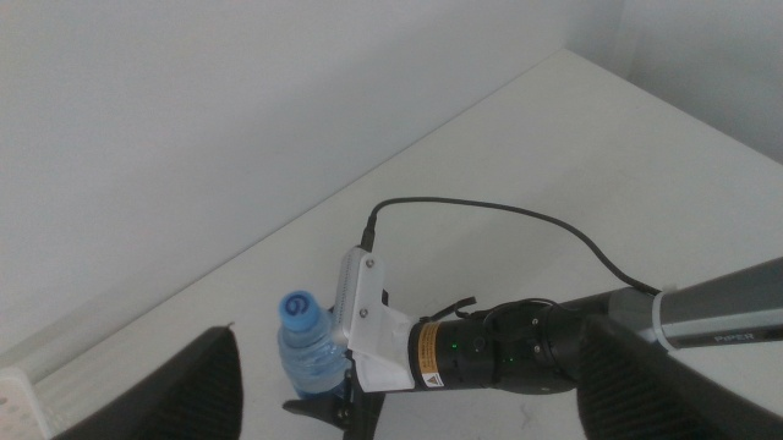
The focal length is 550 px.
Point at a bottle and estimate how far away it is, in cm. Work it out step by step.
Position in the image: (306, 342)
Opposite edges: (280, 350), (333, 337)
Apparent size = √((333 − 280)² + (350 − 337)²) = 55 px
Physical size ≈ 4.5 cm
Depth = focal length × physical size ÷ apparent size = 550 × 4.5 ÷ 55 = 45.0 cm
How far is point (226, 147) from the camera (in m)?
0.60
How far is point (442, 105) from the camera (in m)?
0.79
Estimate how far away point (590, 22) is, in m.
0.90
